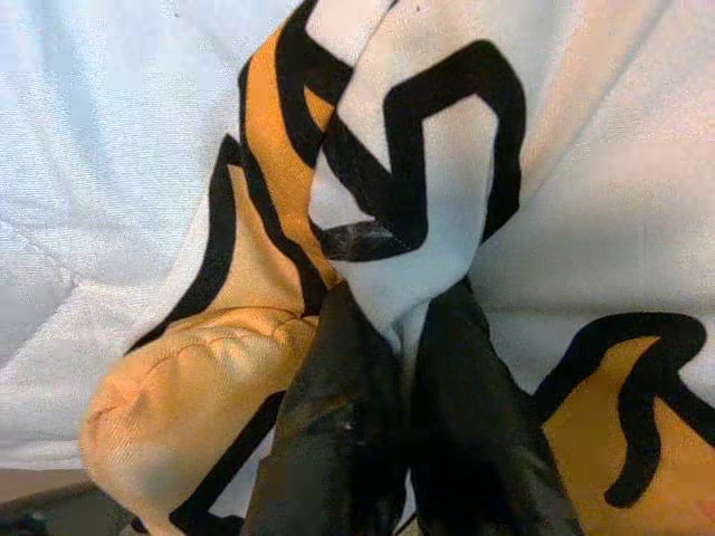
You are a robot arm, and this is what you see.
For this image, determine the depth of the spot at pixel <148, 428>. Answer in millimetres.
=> 82 millimetres
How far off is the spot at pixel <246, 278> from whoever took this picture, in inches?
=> 3.8 inches
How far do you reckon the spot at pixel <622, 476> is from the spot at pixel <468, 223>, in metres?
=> 0.066 metres
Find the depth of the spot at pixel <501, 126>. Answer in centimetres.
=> 6.4 centimetres
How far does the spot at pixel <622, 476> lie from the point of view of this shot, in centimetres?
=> 9.0 centimetres
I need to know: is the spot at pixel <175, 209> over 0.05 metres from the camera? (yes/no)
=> Yes
